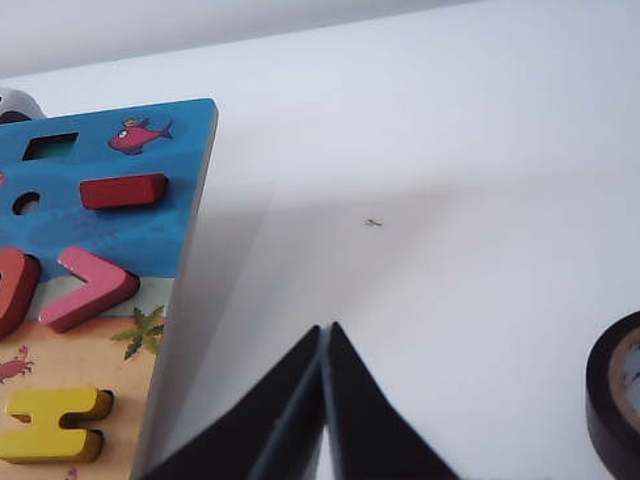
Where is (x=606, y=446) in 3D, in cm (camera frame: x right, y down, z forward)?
(7.8, 5.6, 15.8)

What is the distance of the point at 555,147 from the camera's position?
293 millimetres

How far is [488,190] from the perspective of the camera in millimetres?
280

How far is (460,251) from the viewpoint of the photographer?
252 mm

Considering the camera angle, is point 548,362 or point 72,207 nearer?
point 548,362

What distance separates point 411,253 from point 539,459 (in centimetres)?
10.7

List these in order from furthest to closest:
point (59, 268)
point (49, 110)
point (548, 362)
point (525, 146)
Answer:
point (49, 110) > point (525, 146) > point (59, 268) > point (548, 362)

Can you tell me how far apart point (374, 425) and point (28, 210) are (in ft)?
0.79

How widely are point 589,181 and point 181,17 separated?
1.325 ft

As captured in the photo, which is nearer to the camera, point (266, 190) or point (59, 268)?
point (59, 268)

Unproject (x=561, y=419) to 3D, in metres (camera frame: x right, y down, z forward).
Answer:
(0.075, 0.055, 0.181)

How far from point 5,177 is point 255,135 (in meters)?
0.15

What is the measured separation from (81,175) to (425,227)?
155 millimetres

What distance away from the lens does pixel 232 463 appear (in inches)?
2.76

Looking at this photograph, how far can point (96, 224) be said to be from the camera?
0.827ft

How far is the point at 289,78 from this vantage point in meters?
0.44

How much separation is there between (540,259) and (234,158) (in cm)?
20.0

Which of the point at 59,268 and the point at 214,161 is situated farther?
the point at 214,161

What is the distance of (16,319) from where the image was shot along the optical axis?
231 millimetres

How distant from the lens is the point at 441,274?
0.24 meters

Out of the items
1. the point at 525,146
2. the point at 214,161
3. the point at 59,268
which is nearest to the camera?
the point at 59,268

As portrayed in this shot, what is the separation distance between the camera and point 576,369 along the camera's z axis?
19.3cm

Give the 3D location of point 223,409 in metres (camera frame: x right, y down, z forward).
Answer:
(-0.034, 0.061, 0.217)
